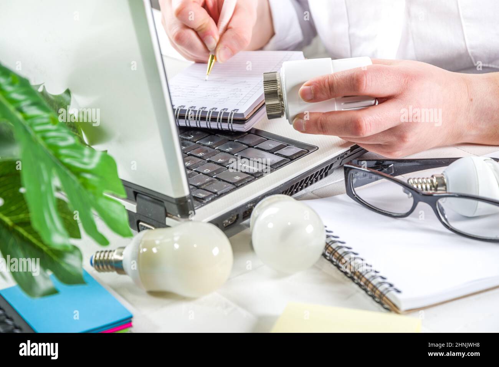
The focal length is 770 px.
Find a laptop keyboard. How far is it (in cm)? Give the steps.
Location: (232, 159)
Opposite edges: (185, 166), (314, 146)
Size in pixels = sqrt((314 - 185)^2 + (166 - 146)^2) = 131 px
Actual size: about 10.0 cm
Distance from the camera = focal length * actual size / size in pixels = 770 * 10.0 / 131 = 58.8 cm
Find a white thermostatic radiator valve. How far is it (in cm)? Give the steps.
Location: (296, 78)
Opposite edges: (264, 93), (371, 64)
Size in pixels = sqrt((371 - 264)^2 + (93 - 64)^2) = 111 px
Actual size: about 7.9 cm
Distance from the camera = focal length * actual size / size in pixels = 770 * 7.9 / 111 = 54.8 cm
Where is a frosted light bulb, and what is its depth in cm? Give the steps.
Location: (173, 259)
Opposite edges: (90, 262), (232, 257)
Size in pixels = sqrt((232 - 90)^2 + (262 - 257)^2) = 142 px
Actual size: about 8.6 cm
Distance from the camera = focal length * actual size / size in pixels = 770 * 8.6 / 142 = 46.6 cm
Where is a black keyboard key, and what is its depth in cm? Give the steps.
Location: (263, 157)
Opposite edges: (239, 151), (287, 162)
Size in pixels = sqrt((287 - 239)^2 + (162 - 151)^2) = 49 px
Actual size: about 3.7 cm
Distance from the camera = focal length * actual size / size in pixels = 770 * 3.7 / 49 = 58.1 cm
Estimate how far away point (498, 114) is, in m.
0.64
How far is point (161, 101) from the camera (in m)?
0.46
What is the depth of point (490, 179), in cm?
51.6
